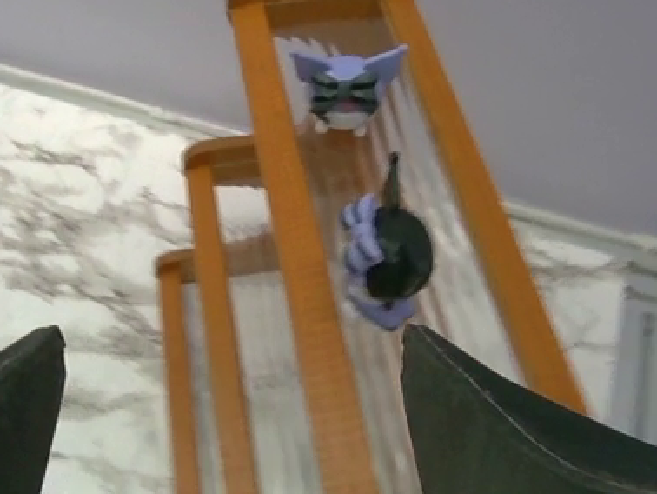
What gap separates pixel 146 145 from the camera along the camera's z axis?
2.328ft

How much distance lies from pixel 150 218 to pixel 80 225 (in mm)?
68

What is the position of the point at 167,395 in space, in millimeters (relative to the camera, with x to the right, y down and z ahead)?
(-129, 119, 535)

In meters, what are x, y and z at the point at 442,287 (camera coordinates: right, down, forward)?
(0.048, 0.018, 0.299)

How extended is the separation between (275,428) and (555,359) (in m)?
0.32

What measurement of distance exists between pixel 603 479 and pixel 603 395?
563 mm

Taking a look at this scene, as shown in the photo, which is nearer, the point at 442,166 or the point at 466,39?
the point at 442,166

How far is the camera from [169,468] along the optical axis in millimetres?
527

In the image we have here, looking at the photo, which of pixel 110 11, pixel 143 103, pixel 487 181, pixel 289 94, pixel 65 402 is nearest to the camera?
pixel 487 181

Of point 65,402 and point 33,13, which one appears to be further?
point 33,13

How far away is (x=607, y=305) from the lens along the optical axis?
636mm

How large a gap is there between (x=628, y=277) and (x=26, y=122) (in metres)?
0.63

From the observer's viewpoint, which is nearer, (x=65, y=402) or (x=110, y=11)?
(x=65, y=402)

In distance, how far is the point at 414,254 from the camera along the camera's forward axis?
0.24 metres

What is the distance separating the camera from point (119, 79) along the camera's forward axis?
29.01 inches

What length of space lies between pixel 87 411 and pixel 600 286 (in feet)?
1.53

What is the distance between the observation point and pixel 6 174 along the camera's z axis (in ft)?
2.22

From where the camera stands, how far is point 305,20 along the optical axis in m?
0.40

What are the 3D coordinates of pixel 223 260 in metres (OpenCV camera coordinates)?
(-0.070, 0.009, 0.447)

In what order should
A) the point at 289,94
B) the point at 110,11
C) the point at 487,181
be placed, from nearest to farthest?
the point at 487,181
the point at 289,94
the point at 110,11

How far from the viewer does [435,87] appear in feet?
1.17

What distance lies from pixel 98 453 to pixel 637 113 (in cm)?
51.9

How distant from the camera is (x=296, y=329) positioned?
0.28m
